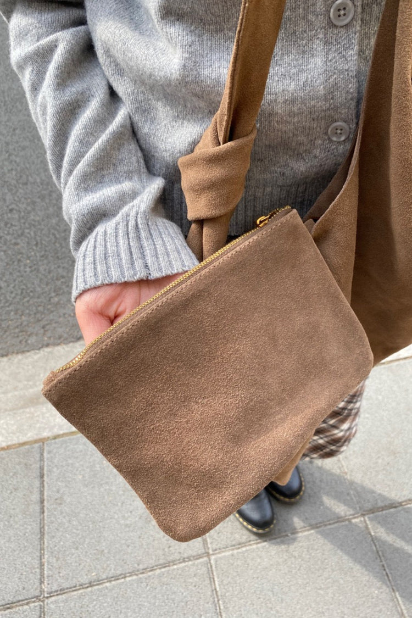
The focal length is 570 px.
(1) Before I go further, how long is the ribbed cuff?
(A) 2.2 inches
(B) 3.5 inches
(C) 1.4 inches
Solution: (B) 3.5 inches
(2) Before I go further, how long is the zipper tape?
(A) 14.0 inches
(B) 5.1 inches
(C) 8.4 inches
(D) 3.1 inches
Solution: (C) 8.4 inches
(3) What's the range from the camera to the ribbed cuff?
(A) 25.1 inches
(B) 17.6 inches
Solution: (B) 17.6 inches
